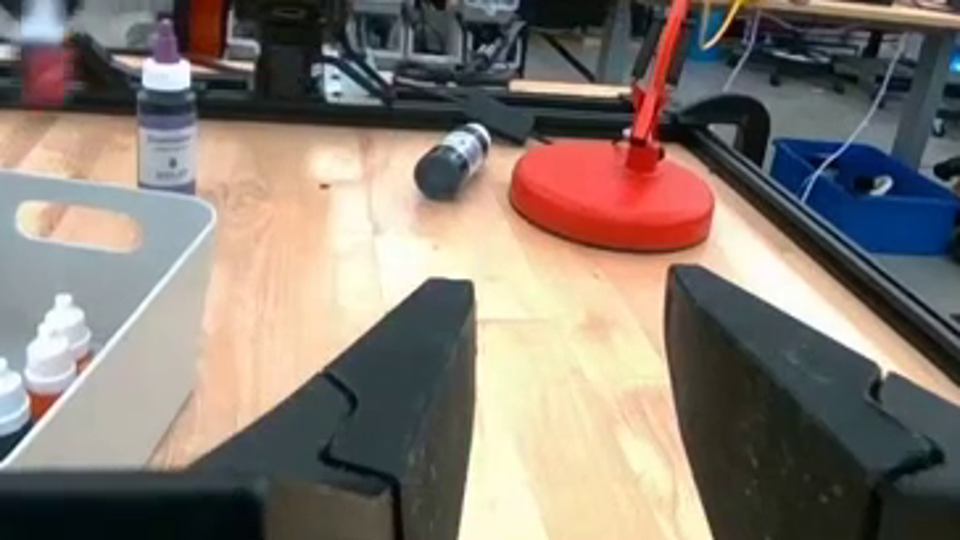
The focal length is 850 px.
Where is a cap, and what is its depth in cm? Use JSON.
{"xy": [1, 396], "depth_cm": 29.2}
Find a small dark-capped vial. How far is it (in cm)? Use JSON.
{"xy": [452, 162], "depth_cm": 59.3}
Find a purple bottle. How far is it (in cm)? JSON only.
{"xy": [164, 77], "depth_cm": 49.8}
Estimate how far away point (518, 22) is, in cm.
240.9
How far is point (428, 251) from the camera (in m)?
0.525
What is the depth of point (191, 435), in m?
0.342
